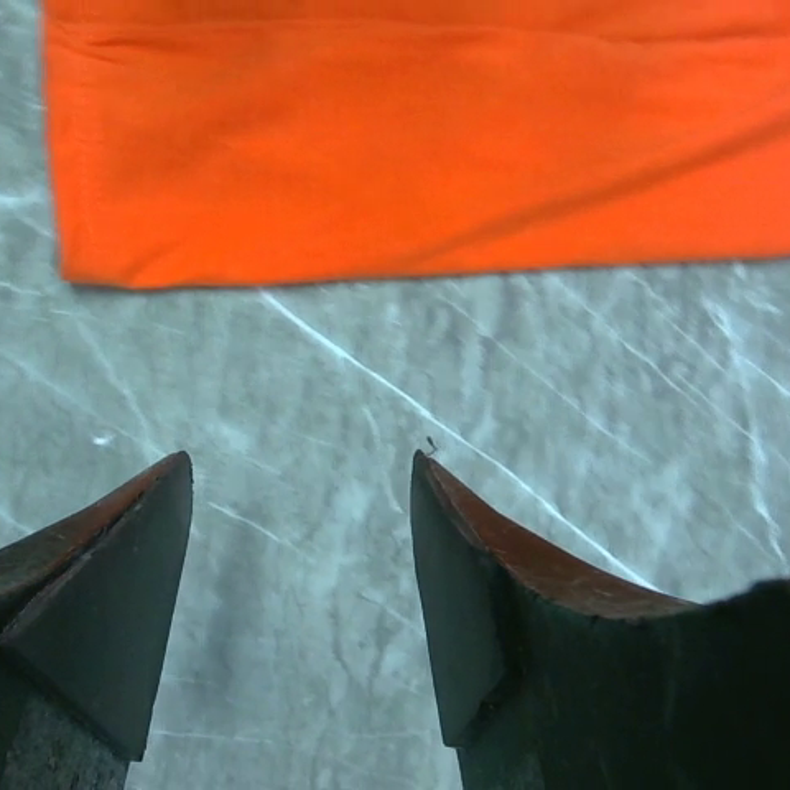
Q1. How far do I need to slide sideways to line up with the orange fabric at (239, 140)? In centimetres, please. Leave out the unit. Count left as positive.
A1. 2.6

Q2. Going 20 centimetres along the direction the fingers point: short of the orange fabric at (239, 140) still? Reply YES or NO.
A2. NO

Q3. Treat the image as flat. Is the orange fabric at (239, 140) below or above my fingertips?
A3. above

